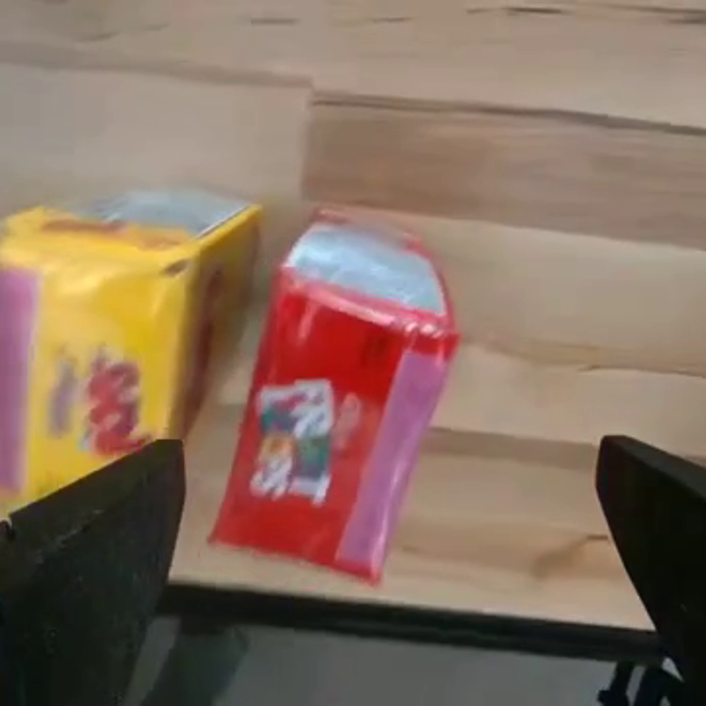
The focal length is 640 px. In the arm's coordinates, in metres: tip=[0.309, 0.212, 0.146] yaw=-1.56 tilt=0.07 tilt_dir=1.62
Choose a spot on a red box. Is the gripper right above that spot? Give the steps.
Red box: at (330, 397)
Where the gripper would land: (394, 392)
Offset right in the image ≈ -0.014 m
Offset up in the image ≈ -0.002 m
Image right, in the arm's axes = (cos(yaw), sin(yaw)) = (cos(-1.56), sin(-1.56)) = (0.011, -1.000)
Image up, in the arm's axes = (-sin(yaw), cos(yaw)) = (1.000, 0.011)
Move = offset right × image right + offset up × image up = -0.014 × (0.011, -1.000) + (-0.002) × (1.000, 0.011) = (-0.002, 0.014) m
Goal = tip + move = (0.309, 0.212) + (-0.002, 0.014) = (0.307, 0.226) m
Distance to move = √((-0.002)² + 0.014²) = 0.014 m
Lined up (within 0.02 m)? 0.014 < 0.02, so yes
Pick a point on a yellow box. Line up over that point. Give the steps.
Yellow box: at (100, 346)
Where the gripper would land: (394, 392)
Offset right in the image ≈ -0.062 m
Offset up in the image ≈ 0.010 m
Image right, in the arm's axes = (cos(yaw), sin(yaw)) = (cos(-1.56), sin(-1.56)) = (0.011, -1.000)
Image up, in the arm's axes = (-sin(yaw), cos(yaw)) = (1.000, 0.011)
Move = offset right × image right + offset up × image up = -0.062 × (0.011, -1.000) + 0.010 × (1.000, 0.011) = (0.009, 0.062) m
Goal = tip + move = (0.309, 0.212) + (0.009, 0.062) = (0.318, 0.274) m
Distance to move = √(0.009² + 0.062²) = 0.063 m
Lined up before moving (within 0.02 m)? 0.063 ≥ 0.02, so no
